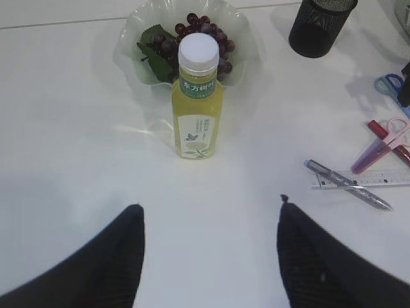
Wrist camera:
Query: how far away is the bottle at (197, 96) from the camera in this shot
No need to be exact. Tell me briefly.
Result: Estimated at 13 in.
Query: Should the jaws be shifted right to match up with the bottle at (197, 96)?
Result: no
